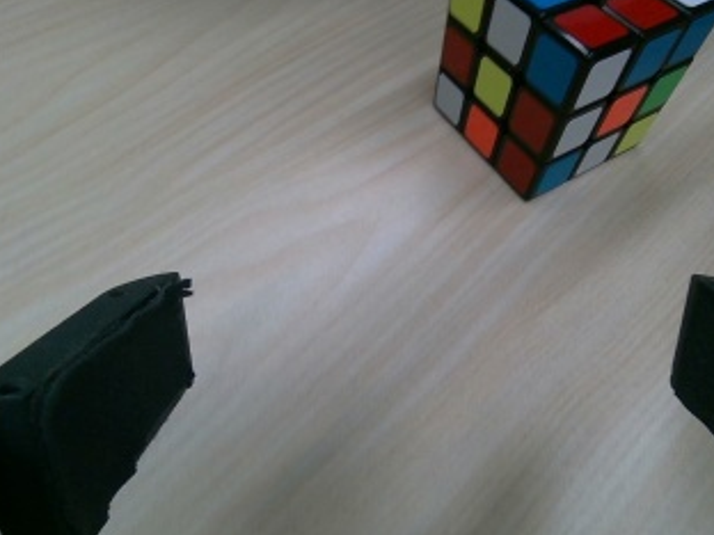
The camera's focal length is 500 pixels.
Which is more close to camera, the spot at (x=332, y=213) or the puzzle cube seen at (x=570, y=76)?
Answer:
The puzzle cube seen at (x=570, y=76)
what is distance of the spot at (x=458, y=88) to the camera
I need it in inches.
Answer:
About 6.7 in
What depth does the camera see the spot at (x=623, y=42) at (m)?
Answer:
About 0.122 m
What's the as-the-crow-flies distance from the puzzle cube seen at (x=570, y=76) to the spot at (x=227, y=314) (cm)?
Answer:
About 11.4 cm
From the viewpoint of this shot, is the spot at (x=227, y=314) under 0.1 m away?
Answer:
No
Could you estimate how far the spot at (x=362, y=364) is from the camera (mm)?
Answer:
About 138 mm
